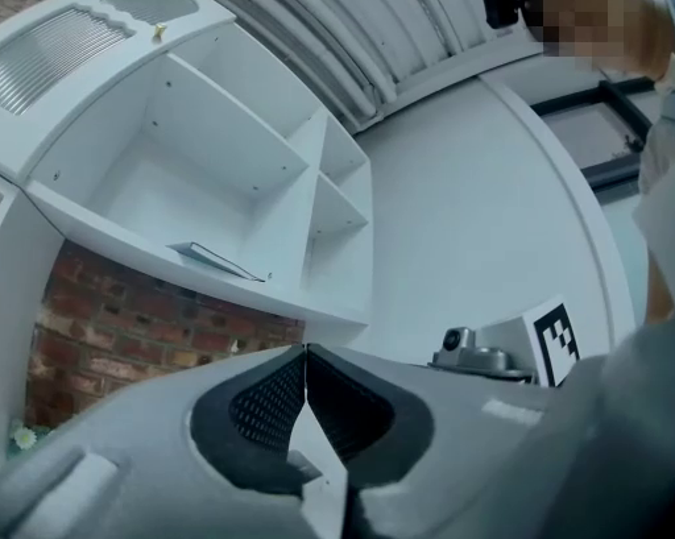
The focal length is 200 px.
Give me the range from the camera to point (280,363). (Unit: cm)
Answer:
roughly 9.3 centimeters
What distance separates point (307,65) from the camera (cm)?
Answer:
roughly 83.0 centimeters
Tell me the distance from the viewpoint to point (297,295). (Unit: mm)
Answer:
roughly 347 millimeters
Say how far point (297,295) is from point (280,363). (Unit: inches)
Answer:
roughly 10.2 inches
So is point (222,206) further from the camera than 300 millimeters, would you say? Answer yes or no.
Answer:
yes
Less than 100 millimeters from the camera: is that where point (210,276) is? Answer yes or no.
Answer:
no
